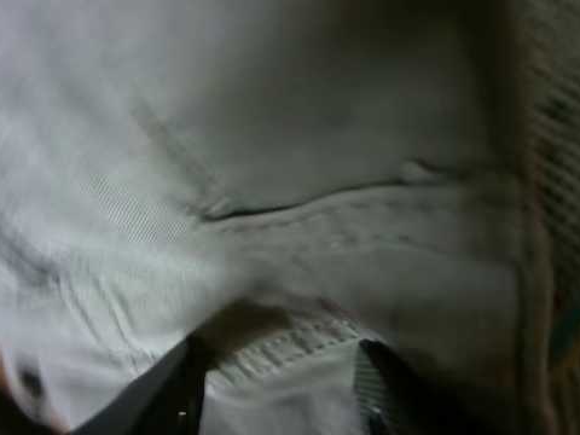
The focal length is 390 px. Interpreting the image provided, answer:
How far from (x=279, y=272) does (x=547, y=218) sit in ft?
0.200

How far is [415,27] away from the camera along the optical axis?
3.05 inches

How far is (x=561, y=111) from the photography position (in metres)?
0.071

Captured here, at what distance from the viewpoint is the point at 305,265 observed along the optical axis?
10.1cm

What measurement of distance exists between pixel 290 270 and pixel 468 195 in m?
0.046

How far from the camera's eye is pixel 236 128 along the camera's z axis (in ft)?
0.337

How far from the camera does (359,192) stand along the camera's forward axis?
0.093m

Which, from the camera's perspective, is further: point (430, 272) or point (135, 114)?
point (135, 114)

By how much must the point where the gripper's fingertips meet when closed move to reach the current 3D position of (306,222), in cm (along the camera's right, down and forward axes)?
(0.7, -3.3, 0.5)

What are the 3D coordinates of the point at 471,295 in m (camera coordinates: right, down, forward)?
(0.039, 0.017, 0.086)

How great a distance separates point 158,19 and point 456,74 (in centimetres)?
7.6

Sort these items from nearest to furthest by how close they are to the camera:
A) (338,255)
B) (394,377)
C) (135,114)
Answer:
(394,377), (338,255), (135,114)

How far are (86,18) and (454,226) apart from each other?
11.9 centimetres

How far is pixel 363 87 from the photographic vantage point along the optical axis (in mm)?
86

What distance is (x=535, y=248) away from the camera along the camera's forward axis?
0.259 feet

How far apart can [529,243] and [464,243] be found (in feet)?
0.039

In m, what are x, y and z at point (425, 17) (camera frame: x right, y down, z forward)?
(0.026, -0.039, 0.076)

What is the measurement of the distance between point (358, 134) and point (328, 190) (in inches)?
0.61

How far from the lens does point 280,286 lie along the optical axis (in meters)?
0.105

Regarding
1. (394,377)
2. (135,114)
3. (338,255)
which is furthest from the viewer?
(135,114)

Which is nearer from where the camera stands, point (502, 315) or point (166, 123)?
point (502, 315)

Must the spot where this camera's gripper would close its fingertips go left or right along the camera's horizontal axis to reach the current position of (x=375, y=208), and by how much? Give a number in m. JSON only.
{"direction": "right", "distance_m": 0.023}

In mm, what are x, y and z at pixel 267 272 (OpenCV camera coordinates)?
(-6, 15, 105)

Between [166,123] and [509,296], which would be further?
[166,123]

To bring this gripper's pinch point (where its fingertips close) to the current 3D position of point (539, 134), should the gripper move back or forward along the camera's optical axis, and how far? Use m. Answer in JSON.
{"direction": "back", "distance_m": 0.021}

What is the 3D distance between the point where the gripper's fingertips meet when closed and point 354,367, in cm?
2.1

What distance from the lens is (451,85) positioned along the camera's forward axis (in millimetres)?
78
